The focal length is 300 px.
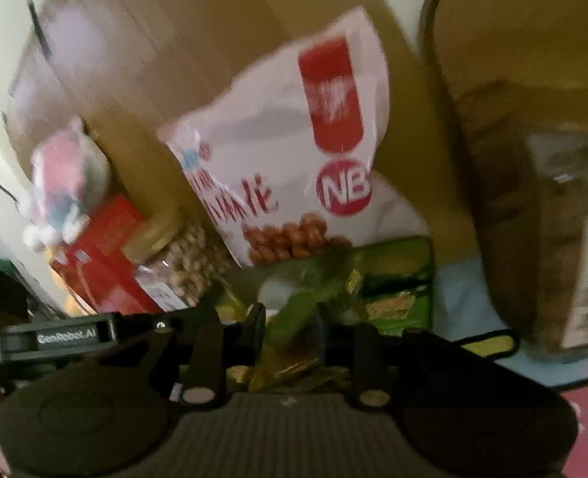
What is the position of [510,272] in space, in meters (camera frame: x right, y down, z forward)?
(0.170, 0.026, 0.186)

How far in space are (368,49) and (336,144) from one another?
86 mm

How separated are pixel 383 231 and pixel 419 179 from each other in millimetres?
81

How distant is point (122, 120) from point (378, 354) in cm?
41.8

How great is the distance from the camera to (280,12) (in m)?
0.208

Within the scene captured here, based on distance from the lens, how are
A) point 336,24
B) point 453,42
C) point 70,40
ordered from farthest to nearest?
point 70,40 → point 336,24 → point 453,42

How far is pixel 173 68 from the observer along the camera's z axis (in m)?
0.269

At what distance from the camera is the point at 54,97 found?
334 millimetres

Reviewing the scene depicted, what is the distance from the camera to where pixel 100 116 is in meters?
0.341

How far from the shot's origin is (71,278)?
1.147 feet

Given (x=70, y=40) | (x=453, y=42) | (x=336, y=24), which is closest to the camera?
(x=453, y=42)

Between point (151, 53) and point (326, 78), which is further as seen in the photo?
point (151, 53)

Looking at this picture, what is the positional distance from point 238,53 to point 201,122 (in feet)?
0.261

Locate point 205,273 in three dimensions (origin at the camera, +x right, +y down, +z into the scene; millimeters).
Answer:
(-97, 38, 313)

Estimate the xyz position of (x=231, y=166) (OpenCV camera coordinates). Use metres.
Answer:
(-0.057, -0.066, 0.264)

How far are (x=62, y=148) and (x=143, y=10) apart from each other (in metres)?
0.221

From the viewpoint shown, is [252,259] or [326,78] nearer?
[326,78]

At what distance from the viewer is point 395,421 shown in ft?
0.160

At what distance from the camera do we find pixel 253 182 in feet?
0.849

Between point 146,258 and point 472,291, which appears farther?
point 146,258

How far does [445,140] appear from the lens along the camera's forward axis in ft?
0.783

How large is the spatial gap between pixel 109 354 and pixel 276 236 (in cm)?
20.4

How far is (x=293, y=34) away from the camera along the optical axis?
220 millimetres
